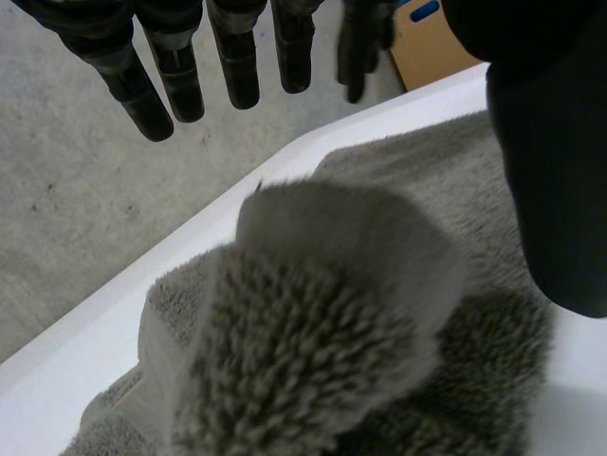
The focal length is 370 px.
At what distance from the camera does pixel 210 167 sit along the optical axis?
750 millimetres

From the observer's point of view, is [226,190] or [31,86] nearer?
[31,86]

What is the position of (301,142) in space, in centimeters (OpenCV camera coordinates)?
(-0.7, -19.9, 83.1)

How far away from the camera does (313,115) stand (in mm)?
970

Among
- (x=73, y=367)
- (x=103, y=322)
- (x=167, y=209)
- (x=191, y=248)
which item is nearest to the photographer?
(x=73, y=367)

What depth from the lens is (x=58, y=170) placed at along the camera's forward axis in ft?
1.869

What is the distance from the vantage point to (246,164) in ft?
2.658

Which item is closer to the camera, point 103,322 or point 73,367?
point 73,367

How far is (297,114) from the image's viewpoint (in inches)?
36.64

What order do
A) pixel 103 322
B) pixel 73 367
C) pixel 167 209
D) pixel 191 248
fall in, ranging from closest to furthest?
1. pixel 73 367
2. pixel 103 322
3. pixel 191 248
4. pixel 167 209

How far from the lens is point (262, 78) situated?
2.835 feet

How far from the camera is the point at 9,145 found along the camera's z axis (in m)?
0.530

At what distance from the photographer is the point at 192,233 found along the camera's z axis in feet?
1.913

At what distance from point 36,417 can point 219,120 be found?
2.034ft

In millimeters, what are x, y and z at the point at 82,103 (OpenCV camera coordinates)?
(-361, -209, 601)

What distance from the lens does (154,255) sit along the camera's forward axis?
0.592m

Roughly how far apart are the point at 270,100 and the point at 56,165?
18.88 inches

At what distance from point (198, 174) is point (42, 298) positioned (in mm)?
335

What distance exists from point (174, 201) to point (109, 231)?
125mm

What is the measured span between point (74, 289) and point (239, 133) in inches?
17.28

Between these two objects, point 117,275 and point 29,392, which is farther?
point 117,275

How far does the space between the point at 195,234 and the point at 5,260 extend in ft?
0.859

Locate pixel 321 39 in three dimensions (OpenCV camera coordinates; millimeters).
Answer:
(46, -527, 1018)
